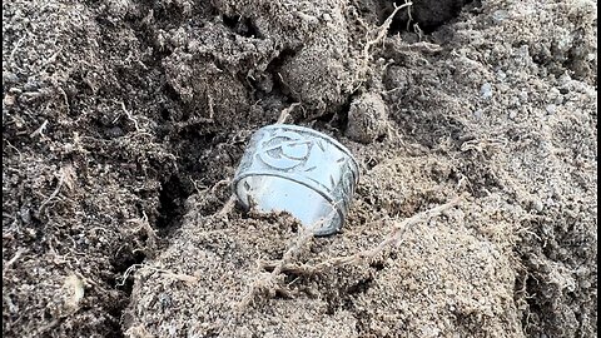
Give me the depth of the dry root seen at [364, 254].

Roughly 8.0 inches.

How about the silver ring, does it exceed 2 inches across? Answer yes or no.

No

Guess the length of the dry root seen at [364, 254].

Around 1.5 inches long.

What depth would a depth sensor at the camera report for the silver ring?

Close to 8.1 inches.

